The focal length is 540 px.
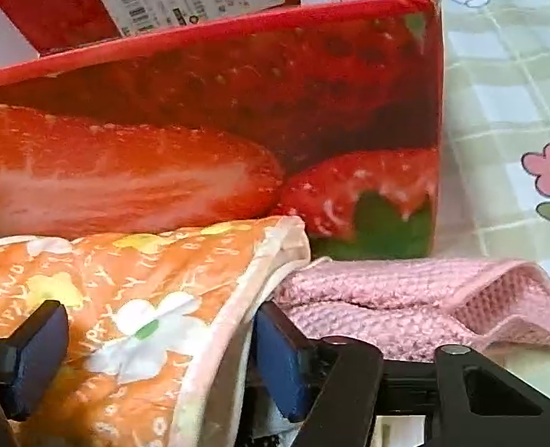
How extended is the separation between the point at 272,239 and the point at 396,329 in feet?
0.146

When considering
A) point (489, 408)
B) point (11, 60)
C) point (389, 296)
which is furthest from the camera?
point (11, 60)

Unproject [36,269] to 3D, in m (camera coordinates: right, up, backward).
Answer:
(-0.074, -0.015, -0.158)

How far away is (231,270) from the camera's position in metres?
0.146

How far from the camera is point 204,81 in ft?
0.550

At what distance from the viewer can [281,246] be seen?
155mm

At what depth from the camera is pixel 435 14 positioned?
14.7 centimetres

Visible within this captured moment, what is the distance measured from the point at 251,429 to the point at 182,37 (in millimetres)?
122

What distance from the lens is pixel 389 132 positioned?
18.3cm

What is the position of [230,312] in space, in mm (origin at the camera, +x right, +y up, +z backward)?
(-11, -22, -135)

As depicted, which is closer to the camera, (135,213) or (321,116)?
(321,116)

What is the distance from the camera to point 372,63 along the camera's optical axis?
161mm

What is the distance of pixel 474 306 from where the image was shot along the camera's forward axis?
0.175 metres

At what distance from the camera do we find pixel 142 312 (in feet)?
0.452

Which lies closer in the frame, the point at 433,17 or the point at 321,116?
the point at 433,17

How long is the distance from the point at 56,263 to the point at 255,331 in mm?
71

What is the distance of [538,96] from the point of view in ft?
0.957

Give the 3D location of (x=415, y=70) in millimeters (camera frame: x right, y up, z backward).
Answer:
(46, 47, -162)

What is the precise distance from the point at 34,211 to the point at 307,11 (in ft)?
0.484

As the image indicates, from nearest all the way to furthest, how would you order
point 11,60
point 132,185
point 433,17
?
point 433,17 < point 132,185 < point 11,60

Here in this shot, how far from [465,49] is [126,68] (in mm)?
253

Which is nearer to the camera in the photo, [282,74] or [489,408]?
[489,408]

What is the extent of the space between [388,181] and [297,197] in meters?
0.036
